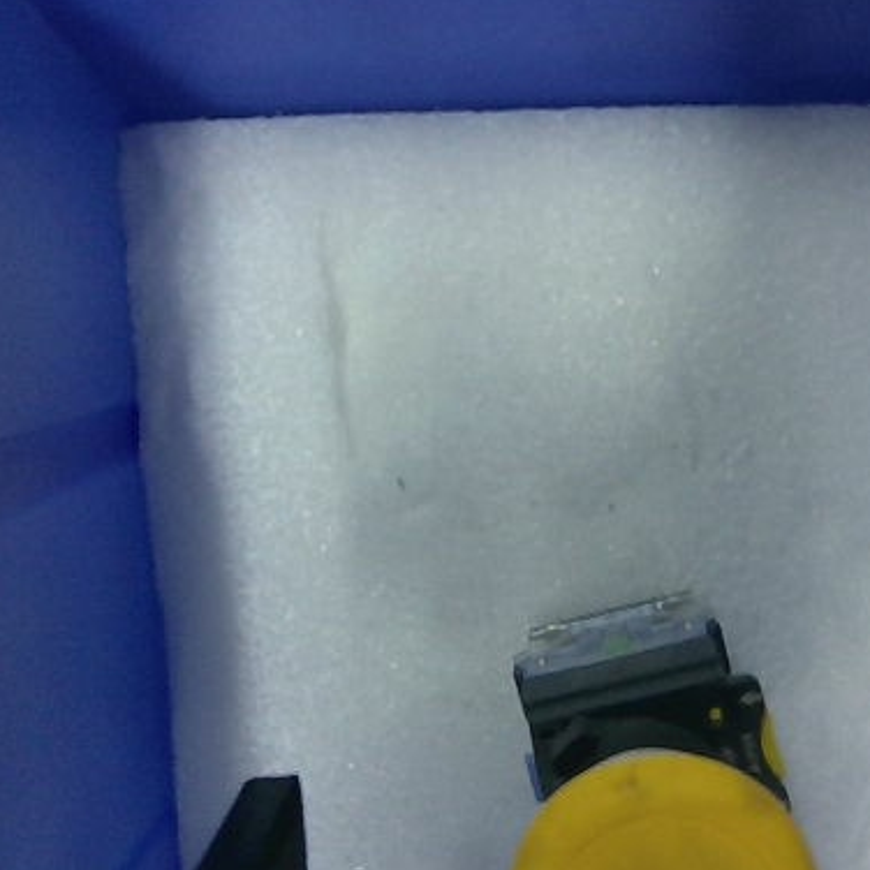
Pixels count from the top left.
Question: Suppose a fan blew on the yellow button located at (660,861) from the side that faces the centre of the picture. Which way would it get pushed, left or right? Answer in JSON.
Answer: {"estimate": "right"}

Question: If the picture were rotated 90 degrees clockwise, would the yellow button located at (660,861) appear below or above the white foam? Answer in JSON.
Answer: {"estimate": "below"}

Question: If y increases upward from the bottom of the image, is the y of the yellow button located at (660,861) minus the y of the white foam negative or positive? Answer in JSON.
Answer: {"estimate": "negative"}

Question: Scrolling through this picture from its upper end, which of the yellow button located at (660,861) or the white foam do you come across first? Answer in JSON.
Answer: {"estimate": "the white foam"}

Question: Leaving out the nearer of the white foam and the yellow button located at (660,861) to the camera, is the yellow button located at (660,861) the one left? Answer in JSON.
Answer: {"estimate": "no"}

